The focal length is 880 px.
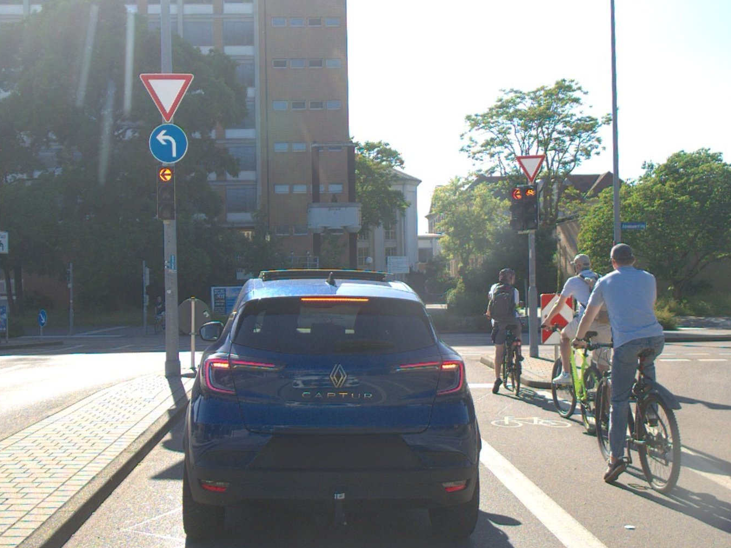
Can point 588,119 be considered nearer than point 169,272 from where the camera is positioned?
No

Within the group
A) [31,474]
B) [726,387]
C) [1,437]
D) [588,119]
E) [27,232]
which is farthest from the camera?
[588,119]

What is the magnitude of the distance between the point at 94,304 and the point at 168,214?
1137cm

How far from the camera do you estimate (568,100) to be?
219ft

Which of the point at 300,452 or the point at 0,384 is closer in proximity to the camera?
the point at 300,452

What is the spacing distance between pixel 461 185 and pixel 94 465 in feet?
217

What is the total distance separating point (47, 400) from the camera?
1187cm

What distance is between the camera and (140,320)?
50.3 meters

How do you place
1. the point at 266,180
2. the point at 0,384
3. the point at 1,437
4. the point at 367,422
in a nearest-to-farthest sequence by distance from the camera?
the point at 367,422, the point at 1,437, the point at 0,384, the point at 266,180

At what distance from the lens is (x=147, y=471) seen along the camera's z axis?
7181 millimetres

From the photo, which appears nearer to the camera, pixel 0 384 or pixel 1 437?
pixel 1 437

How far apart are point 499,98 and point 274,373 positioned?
65.3m

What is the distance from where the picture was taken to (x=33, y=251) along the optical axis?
49810mm

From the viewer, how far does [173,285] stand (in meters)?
62.1

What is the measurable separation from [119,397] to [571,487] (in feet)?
20.3

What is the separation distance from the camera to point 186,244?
53886 millimetres

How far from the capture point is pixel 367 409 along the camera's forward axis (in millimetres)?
4871

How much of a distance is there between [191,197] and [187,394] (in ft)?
145

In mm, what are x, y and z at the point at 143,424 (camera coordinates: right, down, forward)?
(-2254, 1456, 8812)

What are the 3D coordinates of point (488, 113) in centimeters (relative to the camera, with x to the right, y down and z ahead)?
(939, -1175, 6776)

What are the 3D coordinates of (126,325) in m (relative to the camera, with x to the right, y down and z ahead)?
(-13.60, 2.77, 49.47)

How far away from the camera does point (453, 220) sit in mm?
77368

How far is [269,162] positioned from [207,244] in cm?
2023
